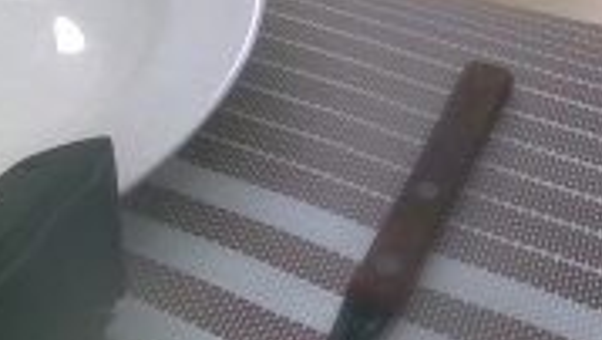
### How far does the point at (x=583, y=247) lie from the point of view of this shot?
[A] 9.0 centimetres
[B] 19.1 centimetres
[B] 19.1 centimetres

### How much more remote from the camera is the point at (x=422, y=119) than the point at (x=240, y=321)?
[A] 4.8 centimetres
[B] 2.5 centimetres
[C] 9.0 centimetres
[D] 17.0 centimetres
[A] 4.8 centimetres

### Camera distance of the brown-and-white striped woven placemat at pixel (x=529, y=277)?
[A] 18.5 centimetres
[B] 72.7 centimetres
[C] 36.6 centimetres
[A] 18.5 centimetres

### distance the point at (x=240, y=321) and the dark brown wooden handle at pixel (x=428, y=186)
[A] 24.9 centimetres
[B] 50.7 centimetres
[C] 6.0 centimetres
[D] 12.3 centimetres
[C] 6.0 centimetres

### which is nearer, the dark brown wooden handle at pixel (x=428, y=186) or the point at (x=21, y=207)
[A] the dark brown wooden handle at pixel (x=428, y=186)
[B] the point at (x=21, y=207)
[B] the point at (x=21, y=207)

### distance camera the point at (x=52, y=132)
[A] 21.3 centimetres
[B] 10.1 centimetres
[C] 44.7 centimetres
[A] 21.3 centimetres

